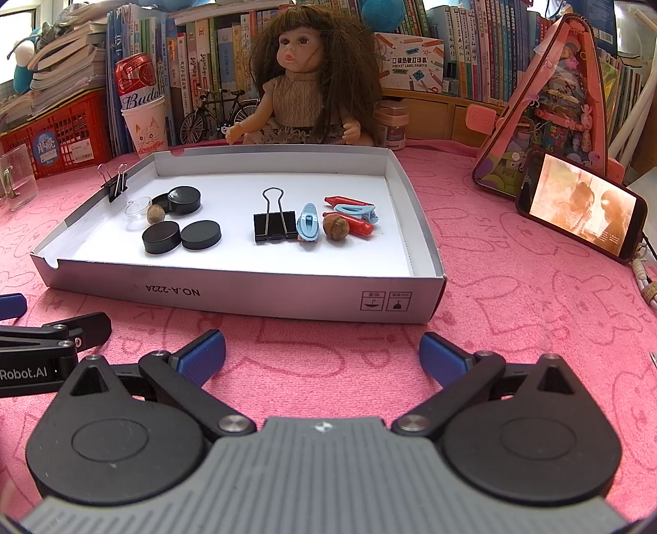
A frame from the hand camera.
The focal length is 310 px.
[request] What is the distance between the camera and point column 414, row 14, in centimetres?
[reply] 39.2 cm.
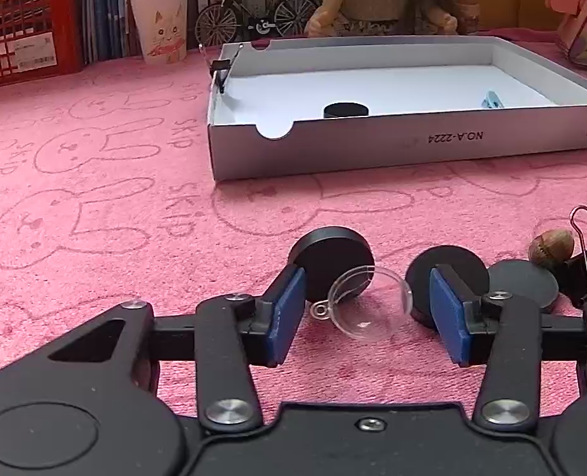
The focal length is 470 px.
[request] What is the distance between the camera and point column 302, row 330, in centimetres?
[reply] 18.1 cm.
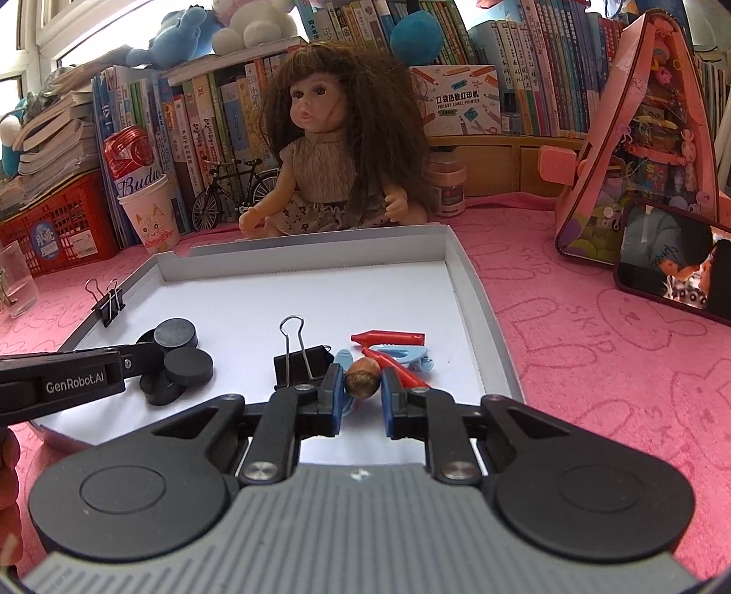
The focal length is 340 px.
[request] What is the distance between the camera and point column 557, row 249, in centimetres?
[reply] 28.2 cm.
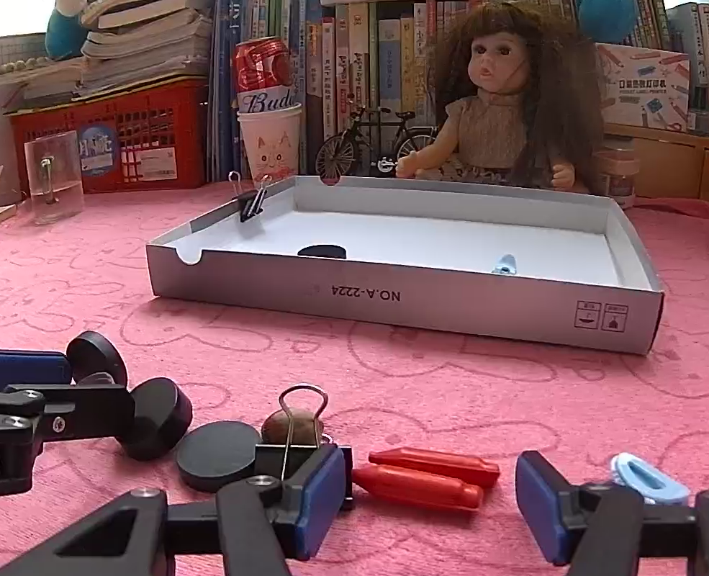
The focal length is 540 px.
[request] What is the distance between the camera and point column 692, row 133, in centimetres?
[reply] 52.7 cm.
